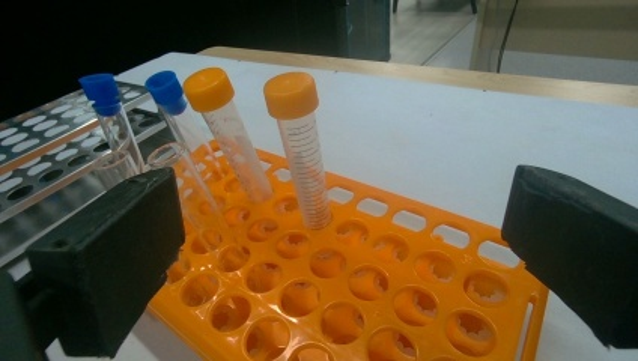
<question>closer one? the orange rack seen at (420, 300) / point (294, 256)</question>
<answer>The orange rack seen at (420, 300), it seems.</answer>
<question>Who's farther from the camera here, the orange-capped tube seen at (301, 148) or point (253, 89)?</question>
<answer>Point (253, 89) is farther.</answer>
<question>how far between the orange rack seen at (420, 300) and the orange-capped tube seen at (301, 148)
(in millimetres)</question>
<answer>Approximately 86 mm.</answer>
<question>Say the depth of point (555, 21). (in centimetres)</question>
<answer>About 121.4 cm.</answer>
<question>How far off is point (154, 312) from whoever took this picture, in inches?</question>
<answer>6.3 in or so.</answer>
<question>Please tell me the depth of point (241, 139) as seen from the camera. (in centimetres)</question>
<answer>16.8 cm from the camera.</answer>
